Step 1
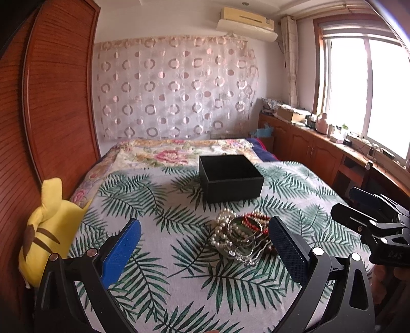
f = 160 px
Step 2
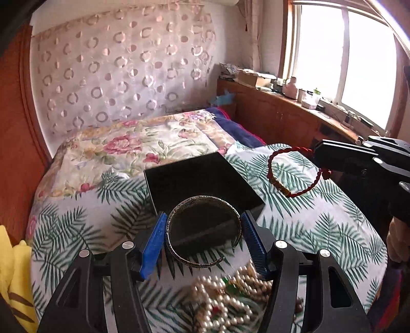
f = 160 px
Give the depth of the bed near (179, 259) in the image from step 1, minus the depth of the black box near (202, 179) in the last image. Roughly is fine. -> -5 centimetres
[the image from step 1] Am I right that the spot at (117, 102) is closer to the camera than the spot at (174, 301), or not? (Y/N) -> N
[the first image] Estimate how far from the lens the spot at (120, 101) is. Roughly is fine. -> 173 centimetres
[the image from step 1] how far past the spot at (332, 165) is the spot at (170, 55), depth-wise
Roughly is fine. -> 52 centimetres
